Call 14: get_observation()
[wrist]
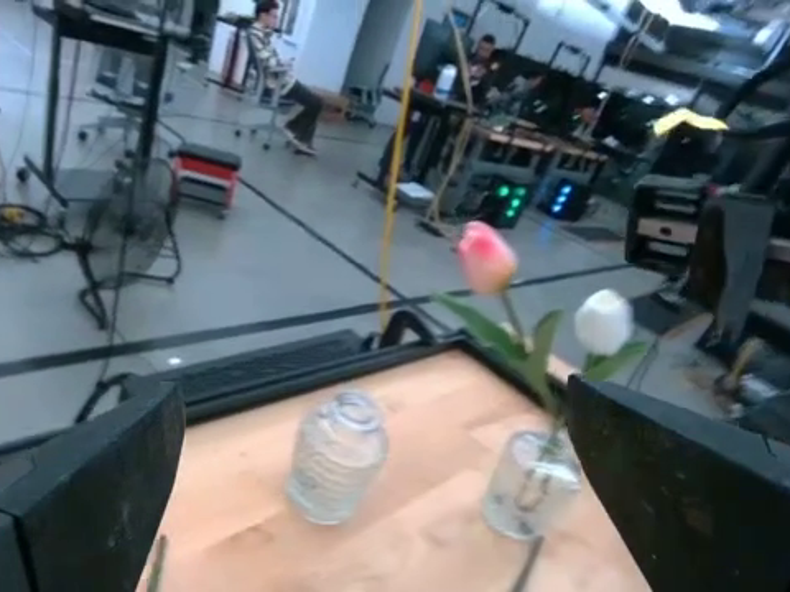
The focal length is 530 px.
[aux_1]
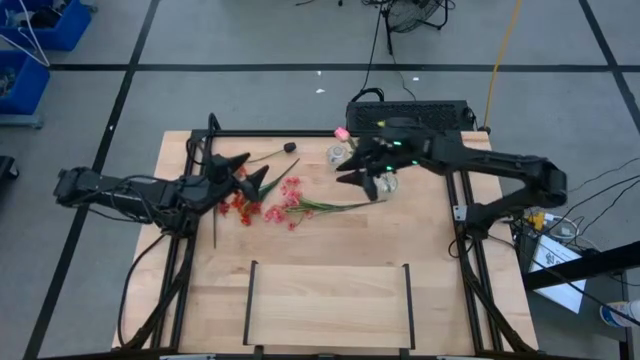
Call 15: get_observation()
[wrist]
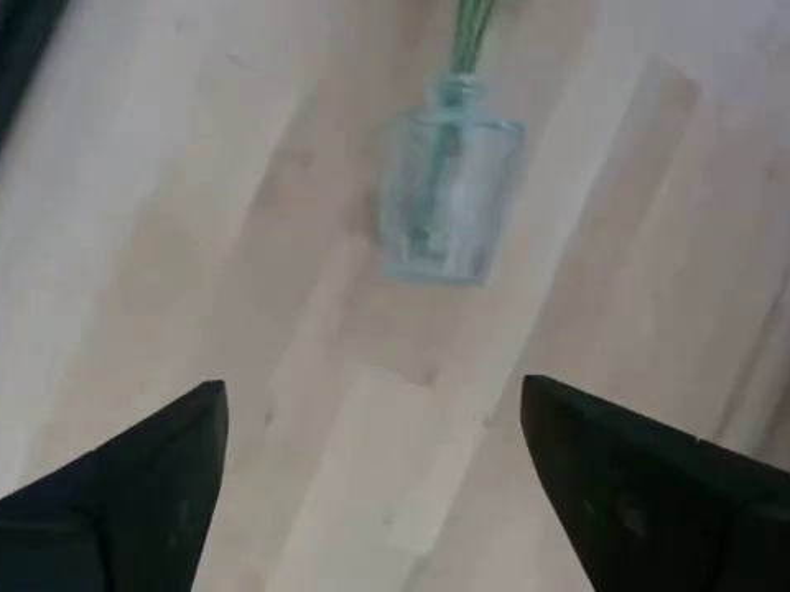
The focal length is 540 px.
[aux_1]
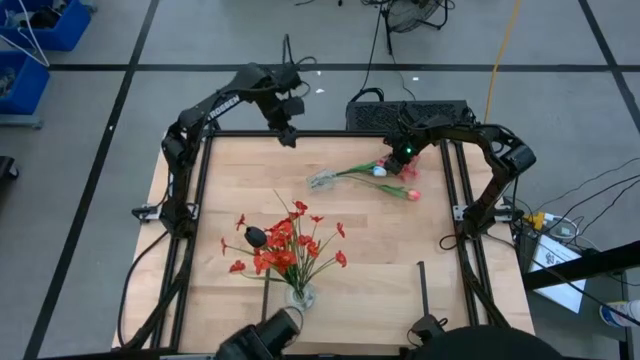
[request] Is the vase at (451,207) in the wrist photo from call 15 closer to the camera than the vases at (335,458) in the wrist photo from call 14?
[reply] yes
